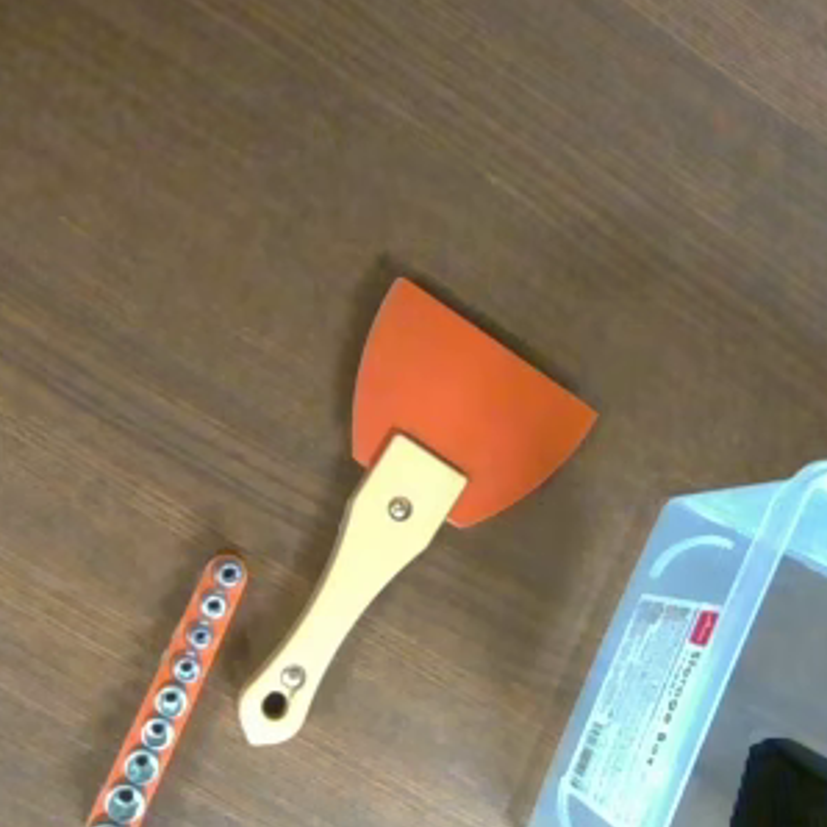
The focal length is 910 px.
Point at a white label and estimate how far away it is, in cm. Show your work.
Position in the image: (625, 759)
Opposite edges: (602, 813), (687, 602)
Size in the image = √((687 − 602)² + (813 − 602)²) = 227 px
Physical size ≈ 7.9 cm
Depth = focal length × physical size ÷ size in the image = 910 × 7.9 ÷ 227 = 31.7 cm
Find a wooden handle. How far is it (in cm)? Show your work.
Position in the image: (403, 500)
Opposite edges: (246, 735), (432, 456)
Size in the image = √((432 − 246)² + (735 − 456)²) = 335 px
Physical size ≈ 12.8 cm
Depth = focal length × physical size ÷ size in the image = 910 × 12.8 ÷ 335 = 34.8 cm
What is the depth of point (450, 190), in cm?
37.4
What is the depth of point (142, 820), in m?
0.345
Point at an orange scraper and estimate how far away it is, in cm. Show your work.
Position in the image: (470, 425)
Opposite edges: (242, 719), (499, 344)
Size in the image = √((499 − 242)² + (719 − 344)²) = 455 px
Physical size ≈ 17.6 cm
Depth = focal length × physical size ÷ size in the image = 910 × 17.6 ÷ 455 = 35.2 cm
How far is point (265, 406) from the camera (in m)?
0.358
